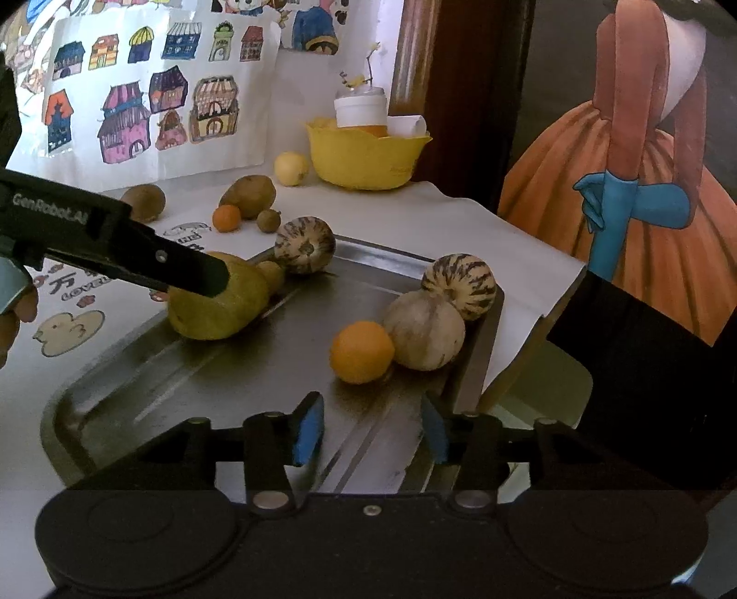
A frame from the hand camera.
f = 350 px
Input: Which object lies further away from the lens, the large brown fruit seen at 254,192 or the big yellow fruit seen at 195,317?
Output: The large brown fruit.
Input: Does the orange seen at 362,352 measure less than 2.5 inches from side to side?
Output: Yes.
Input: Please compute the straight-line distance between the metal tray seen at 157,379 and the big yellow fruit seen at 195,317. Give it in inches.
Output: Approx. 1.8 inches.
